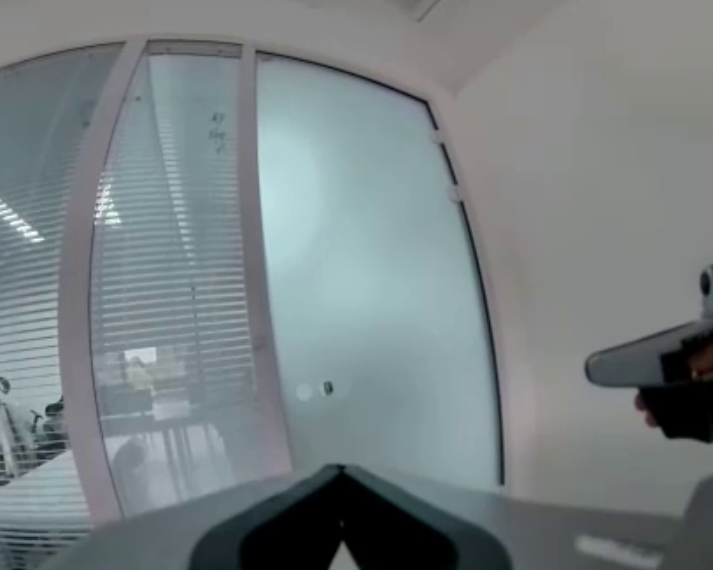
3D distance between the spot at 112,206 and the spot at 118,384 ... 42 centimeters
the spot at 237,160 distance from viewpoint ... 67 centimeters
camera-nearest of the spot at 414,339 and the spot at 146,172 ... The spot at 146,172
